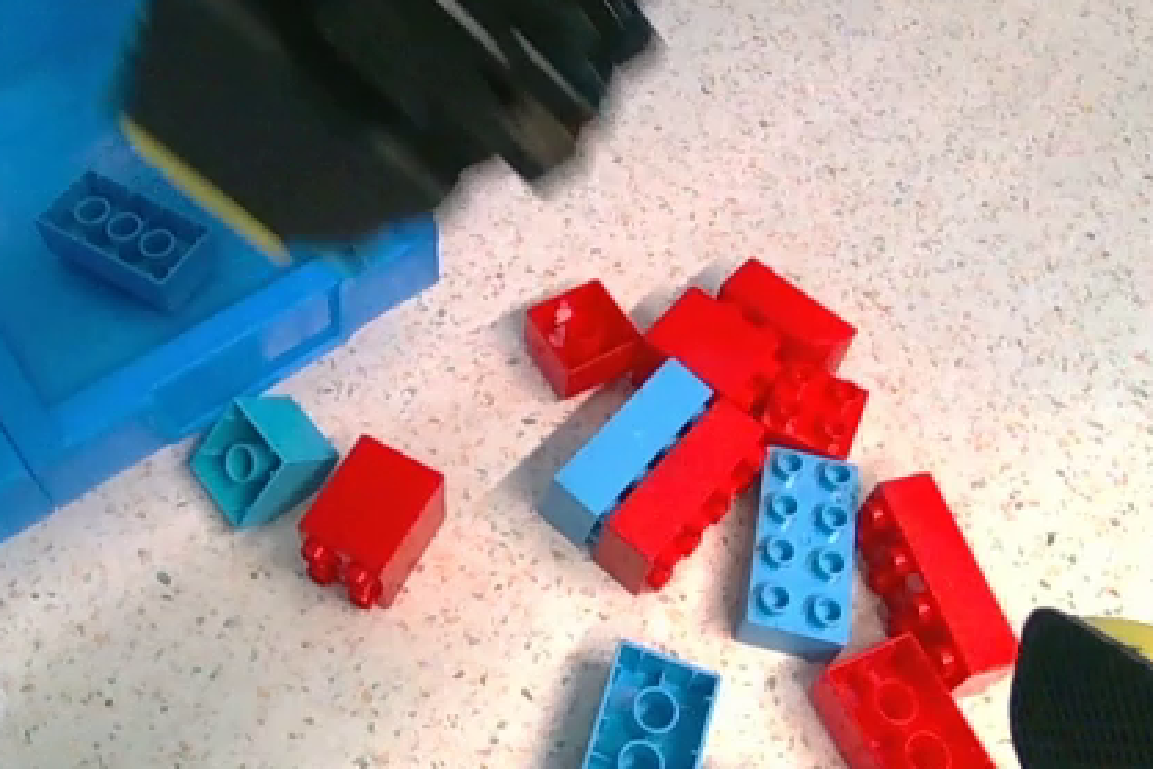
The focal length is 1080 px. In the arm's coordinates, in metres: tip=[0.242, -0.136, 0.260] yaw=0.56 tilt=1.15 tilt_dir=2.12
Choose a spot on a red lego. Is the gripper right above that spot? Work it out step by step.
Red lego: at (371, 516)
Spot straight below the gripper: below the image
Error right in the image ≈ -0.035 m
Error up in the image ≈ 0.119 m
Image right, in the arm's axes = (cos(yaw), sin(yaw)) = (cos(0.56), sin(0.56)) = (0.847, 0.531)
Image up, in the arm's axes = (-sin(yaw), cos(yaw)) = (-0.531, 0.847)
Move = error right · image right + error up · image up = -0.035 · (0.847, 0.531) + 0.119 · (-0.531, 0.847) = (-0.093, 0.082) m
Target = tip + move = (0.242, -0.136) + (-0.093, 0.082) = (0.149, -0.054) m
Length of the move = √((-0.093)² + 0.082²) = 0.124 m
Lined up (within 0.02 m)? 0.124 ≥ 0.02, so no
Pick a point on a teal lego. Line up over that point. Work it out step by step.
Teal lego: at (255, 450)
Spot straight below the gripper: below the image
Error right in the image ≈ -0.076 m
Error up in the image ≈ 0.146 m
Image right, in the arm's axes = (cos(yaw), sin(yaw)) = (cos(0.56), sin(0.56)) = (0.847, 0.531)
Image up, in the arm's axes = (-sin(yaw), cos(yaw)) = (-0.531, 0.847)
Move = error right · image right + error up · image up = -0.076 · (0.847, 0.531) + 0.146 · (-0.531, 0.847) = (-0.142, 0.083) m
Target = tip + move = (0.242, -0.136) + (-0.142, 0.083) = (0.100, -0.053) m
Length of the move = √((-0.142)² + 0.083²) = 0.164 m
Lined up before moving (within 0.02 m)? 0.164 ≥ 0.02, so no
